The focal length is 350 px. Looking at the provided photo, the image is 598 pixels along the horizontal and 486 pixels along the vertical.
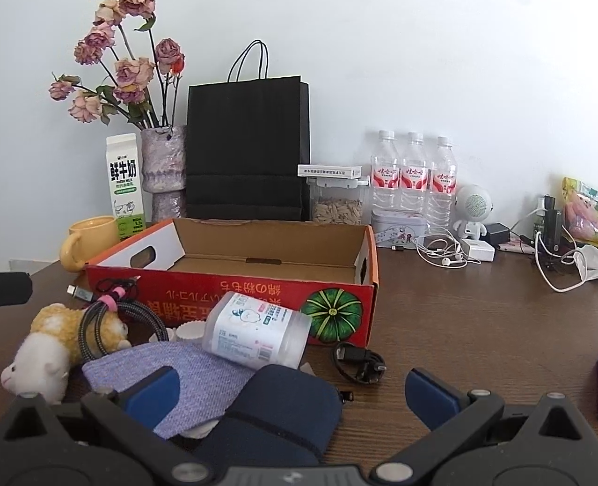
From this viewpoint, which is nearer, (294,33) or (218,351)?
(218,351)

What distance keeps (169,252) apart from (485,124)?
27.39 inches

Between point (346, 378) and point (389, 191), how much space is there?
501 mm

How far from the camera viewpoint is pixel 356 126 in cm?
72.9

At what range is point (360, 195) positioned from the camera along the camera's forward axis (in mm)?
654

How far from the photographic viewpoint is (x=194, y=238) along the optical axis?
1.854 feet

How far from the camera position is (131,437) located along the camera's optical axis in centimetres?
5.9

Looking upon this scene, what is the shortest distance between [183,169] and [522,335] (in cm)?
69.9

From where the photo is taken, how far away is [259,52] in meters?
0.707

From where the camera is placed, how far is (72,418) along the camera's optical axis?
0.067 metres

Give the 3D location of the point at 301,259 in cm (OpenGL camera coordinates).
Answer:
(0.3, -2.5, -54.6)

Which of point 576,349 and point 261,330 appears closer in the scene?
point 261,330

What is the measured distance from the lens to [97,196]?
0.893m

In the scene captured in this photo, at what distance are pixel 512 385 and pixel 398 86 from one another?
635mm

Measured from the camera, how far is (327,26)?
2.205ft

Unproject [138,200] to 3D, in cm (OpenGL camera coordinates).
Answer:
(-35.2, 10.1, -71.0)

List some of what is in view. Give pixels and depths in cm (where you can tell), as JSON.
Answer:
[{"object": "black cable", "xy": [359, 360]}, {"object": "coiled braided cable", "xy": [106, 325]}, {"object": "yellow-and-white plush toy", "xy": [54, 343], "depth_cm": 24.1}, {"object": "white plastic jar", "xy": [258, 329], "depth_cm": 26.8}, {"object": "lilac cloth pouch", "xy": [185, 379]}, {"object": "open red cardboard box", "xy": [370, 261], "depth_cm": 37.4}]

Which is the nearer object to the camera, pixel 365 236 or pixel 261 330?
pixel 261 330
